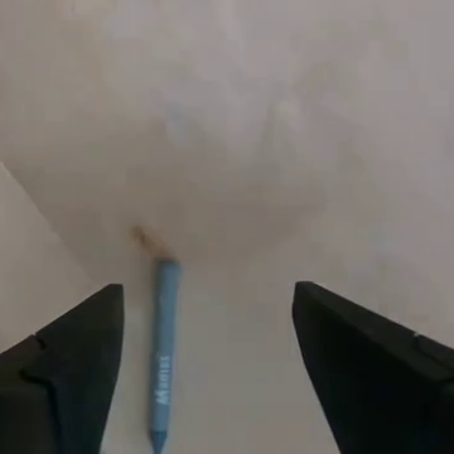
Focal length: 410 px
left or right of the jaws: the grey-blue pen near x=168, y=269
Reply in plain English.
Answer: Relative to the end effector, the grey-blue pen near x=168, y=269 falls on the left.
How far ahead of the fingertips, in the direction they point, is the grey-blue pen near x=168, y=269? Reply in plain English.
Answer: Counting only the direction the gripper points, the grey-blue pen near x=168, y=269 is ahead of the jaw tips by 5.4 centimeters.
